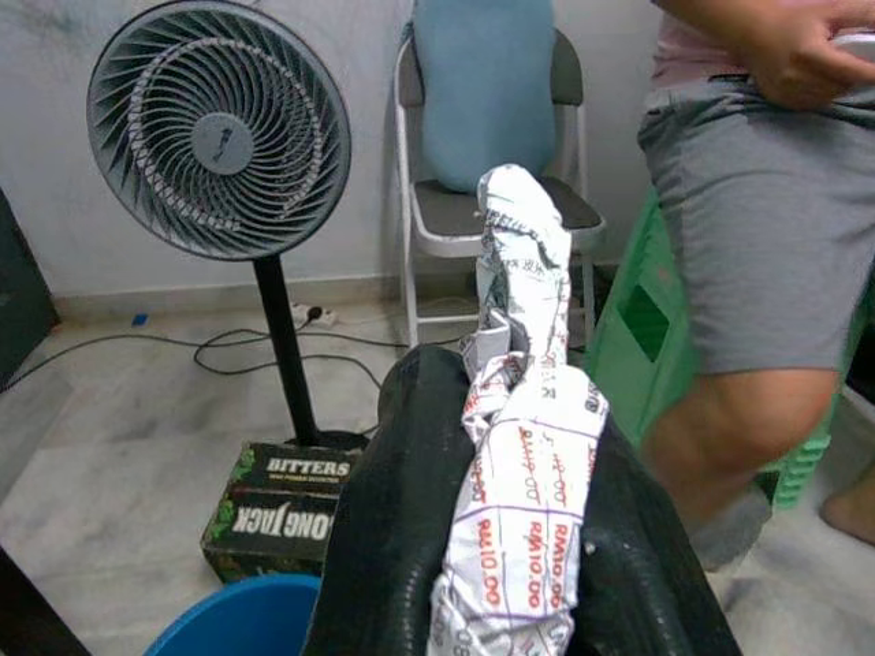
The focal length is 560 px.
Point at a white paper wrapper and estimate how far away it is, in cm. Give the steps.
Position in the image: (533, 417)
Edge pixels: (464, 409), (603, 425)
Apparent size = sqrt((603 - 464)**2 + (425 - 409)**2) = 140 px
Real size ~ 1.6 cm
Depth = focal length * real size / apparent size = 560 * 1.6 / 140 = 6.4 cm
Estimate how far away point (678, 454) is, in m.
0.60
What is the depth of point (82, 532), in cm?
92.5
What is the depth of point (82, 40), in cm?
111.8
